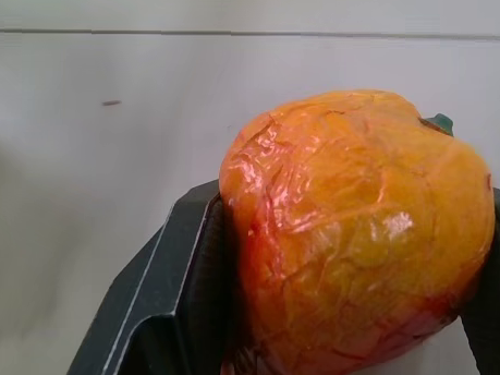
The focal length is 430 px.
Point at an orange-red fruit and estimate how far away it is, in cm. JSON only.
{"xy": [360, 209], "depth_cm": 6.3}
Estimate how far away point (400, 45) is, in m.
0.162
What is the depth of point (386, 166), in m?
0.068
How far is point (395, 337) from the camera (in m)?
0.067
